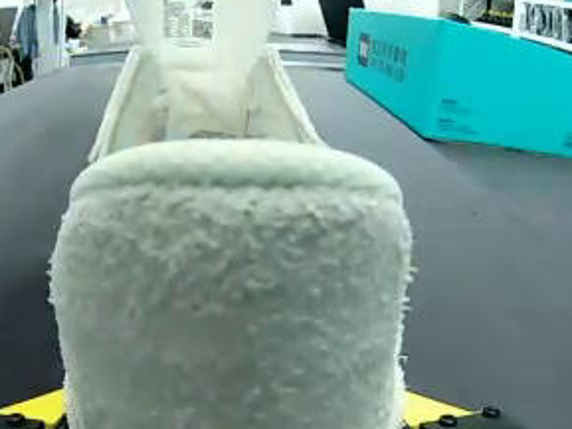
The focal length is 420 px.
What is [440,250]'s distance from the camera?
9.90 inches

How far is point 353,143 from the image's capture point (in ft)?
1.378

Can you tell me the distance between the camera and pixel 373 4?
378.2 centimetres

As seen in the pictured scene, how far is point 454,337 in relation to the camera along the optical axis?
18.2 cm

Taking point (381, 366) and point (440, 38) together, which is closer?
point (381, 366)

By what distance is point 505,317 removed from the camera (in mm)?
197

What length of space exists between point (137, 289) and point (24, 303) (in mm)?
160

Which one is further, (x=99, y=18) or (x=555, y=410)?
(x=99, y=18)

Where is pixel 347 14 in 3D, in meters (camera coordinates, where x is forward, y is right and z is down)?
(1.389, 0.239, -0.728)

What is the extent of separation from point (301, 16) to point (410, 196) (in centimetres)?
188.5

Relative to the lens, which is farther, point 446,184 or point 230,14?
point 446,184

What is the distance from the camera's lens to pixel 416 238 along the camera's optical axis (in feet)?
0.859

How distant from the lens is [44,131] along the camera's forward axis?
41.5cm

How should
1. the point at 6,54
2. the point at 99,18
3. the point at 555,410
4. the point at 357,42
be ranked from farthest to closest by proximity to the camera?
the point at 99,18
the point at 6,54
the point at 357,42
the point at 555,410

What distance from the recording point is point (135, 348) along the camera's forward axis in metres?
0.058

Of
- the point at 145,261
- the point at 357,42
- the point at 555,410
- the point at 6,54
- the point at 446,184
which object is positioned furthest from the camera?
the point at 6,54

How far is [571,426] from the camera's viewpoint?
0.132 m

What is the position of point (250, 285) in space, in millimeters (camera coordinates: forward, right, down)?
(57, -5, 10)

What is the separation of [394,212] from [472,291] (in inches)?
6.99

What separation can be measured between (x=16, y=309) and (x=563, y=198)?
0.459 meters

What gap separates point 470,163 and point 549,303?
9.06 inches

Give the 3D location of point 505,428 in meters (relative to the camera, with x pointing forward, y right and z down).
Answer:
(0.073, 0.050, 0.045)

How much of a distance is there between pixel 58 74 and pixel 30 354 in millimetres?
849
